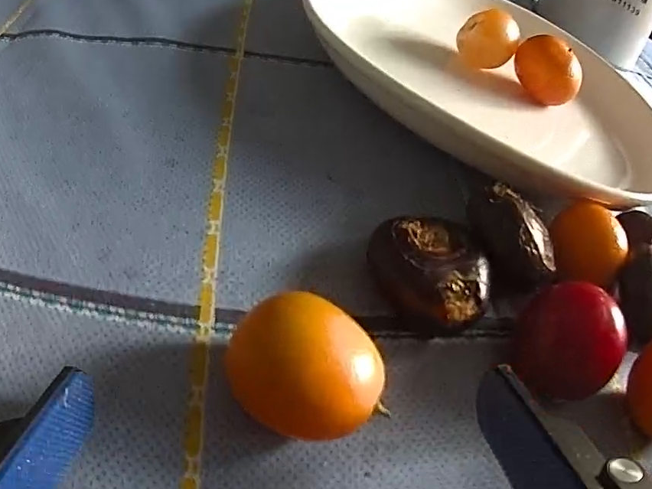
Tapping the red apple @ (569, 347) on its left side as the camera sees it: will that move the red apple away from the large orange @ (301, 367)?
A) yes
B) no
A

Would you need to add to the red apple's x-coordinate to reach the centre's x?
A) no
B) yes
A

